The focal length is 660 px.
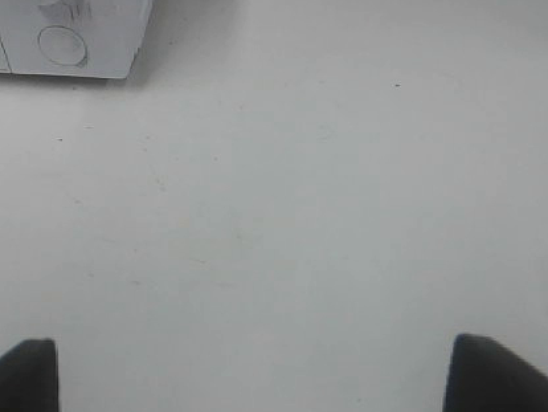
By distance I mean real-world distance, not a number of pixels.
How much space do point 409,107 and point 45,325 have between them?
323mm

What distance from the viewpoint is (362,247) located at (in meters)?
0.443

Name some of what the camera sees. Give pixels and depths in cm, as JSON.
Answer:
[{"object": "round button", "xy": [62, 45], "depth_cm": 49.7}]

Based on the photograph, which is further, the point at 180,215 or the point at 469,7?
the point at 469,7

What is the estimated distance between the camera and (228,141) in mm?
504

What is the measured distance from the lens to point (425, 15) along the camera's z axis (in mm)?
623

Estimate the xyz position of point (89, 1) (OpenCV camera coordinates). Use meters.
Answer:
(-0.131, -0.144, 0.468)

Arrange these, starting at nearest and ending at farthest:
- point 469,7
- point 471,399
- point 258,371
point 471,399
point 258,371
point 469,7

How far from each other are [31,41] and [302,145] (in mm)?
218

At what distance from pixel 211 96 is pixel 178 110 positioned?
3.2cm

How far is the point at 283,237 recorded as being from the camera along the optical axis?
445 millimetres

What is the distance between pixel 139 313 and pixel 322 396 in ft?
0.397

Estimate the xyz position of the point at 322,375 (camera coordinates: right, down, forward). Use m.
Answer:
(0.028, 0.098, 0.381)

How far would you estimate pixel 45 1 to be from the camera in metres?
0.450

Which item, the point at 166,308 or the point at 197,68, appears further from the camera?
the point at 197,68

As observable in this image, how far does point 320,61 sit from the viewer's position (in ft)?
1.879

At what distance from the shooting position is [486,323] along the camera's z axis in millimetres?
410

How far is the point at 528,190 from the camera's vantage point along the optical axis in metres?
0.485
